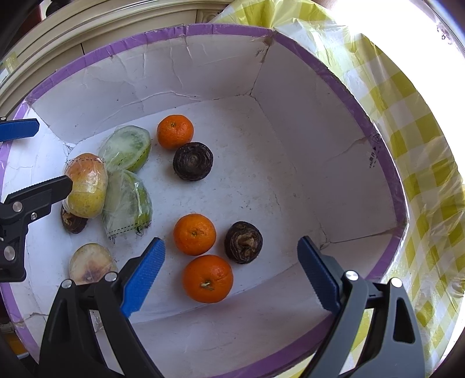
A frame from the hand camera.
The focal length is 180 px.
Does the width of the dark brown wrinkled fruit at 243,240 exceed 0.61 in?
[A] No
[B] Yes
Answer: [B] Yes
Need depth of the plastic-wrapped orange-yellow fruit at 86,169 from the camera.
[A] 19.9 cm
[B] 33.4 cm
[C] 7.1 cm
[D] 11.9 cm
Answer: [D] 11.9 cm
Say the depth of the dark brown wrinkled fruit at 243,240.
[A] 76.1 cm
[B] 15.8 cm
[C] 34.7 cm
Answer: [B] 15.8 cm
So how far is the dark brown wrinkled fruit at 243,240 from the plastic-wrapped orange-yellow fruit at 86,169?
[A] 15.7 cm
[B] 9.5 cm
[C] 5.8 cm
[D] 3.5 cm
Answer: [A] 15.7 cm
